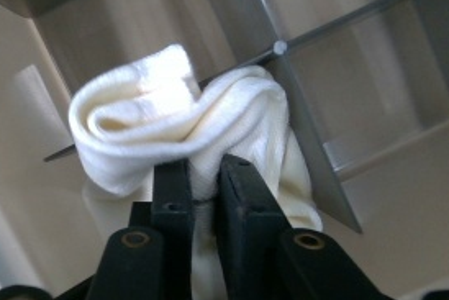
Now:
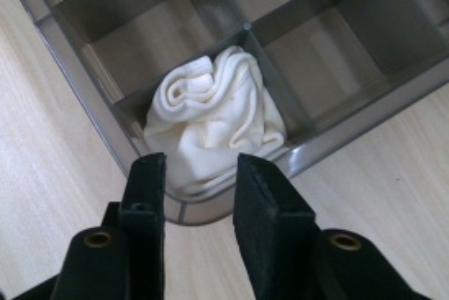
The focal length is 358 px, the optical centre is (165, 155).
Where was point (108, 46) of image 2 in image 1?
[60, 22]
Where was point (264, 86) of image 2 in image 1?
[291, 129]
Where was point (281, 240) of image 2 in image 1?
on the gripper
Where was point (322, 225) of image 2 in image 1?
out of view
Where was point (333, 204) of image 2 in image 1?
hidden
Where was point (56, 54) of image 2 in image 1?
out of view
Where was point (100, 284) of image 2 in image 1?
on the gripper
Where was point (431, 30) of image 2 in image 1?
out of view
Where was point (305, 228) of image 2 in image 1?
on the gripper
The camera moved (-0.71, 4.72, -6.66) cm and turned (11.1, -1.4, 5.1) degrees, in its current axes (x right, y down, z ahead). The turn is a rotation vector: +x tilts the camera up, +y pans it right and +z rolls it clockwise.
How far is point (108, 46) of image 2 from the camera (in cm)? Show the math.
Match in image 1: (60, 22)
Lens distortion: small
Without the rotation = (60, 22) rotated by (-11.1, 1.4, -5.1) degrees = (66, 106)
Shift in y = 106 - 46 = 60 px
Pixels from centre = 106 - 155 = -49 px
Depth = (focal length * move down - pixels from centre * move ahead) / shift = (358 * 4.72 - (-49) * (-6.66)) / 60 = (1689.76 - 326.34) / 60 = 1363.42 / 60 = 22.7 cm
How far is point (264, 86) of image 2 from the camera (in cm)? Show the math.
Match in image 1: (291, 129)
Lens distortion: small
Without the rotation = (291, 129) rotated by (-11.1, 1.4, -5.1) degrees = (301, 187)
Shift in y = 187 - 86 = 101 px
Pixels from centre = 187 - 155 = 32 px
Depth = (focal length * move down - pixels from centre * move ahead) / shift = (358 * 4.72 - 32 * (-6.66)) / 101 = (1689.76 - (-213.12)) / 101 = 1902.88 / 101 = 18.8 cm
